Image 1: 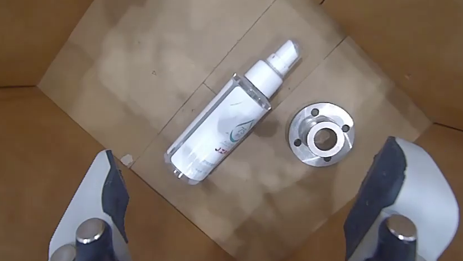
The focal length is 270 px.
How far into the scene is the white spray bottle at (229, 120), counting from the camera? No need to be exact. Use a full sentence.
By my estimate, the white spray bottle at (229, 120) is 8 in from the camera.
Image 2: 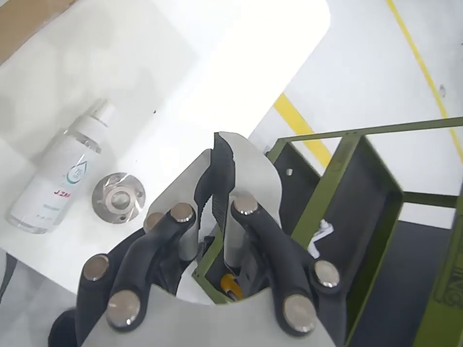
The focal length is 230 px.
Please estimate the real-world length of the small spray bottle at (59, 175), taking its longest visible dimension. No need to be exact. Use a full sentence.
The estimated length of the small spray bottle at (59, 175) is 6 in.
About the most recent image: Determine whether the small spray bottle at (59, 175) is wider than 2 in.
no
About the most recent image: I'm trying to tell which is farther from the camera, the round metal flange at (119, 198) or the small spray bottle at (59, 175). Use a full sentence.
Looking at the round metal flange at (119, 198) and the small spray bottle at (59, 175), the one further back is the round metal flange.
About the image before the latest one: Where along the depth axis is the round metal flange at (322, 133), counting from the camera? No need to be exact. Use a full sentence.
The round metal flange at (322, 133) appears at a camera distance of 9 in.
